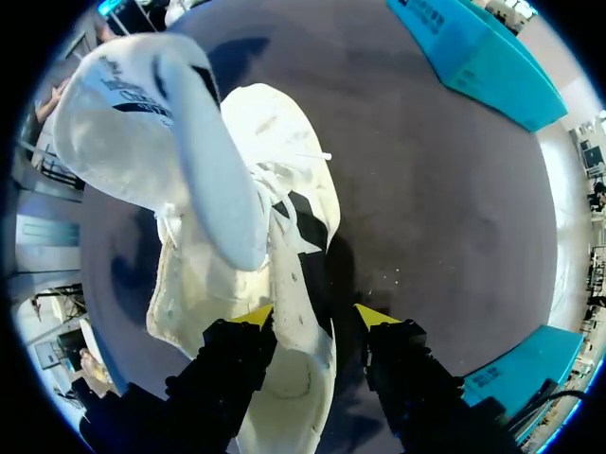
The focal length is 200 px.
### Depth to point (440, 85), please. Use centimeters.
around 18.7 cm

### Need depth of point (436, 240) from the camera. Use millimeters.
around 173 mm

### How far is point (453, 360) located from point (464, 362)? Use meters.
around 0.028 m

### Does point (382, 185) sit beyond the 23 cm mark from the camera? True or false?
false

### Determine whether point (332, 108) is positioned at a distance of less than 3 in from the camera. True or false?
false

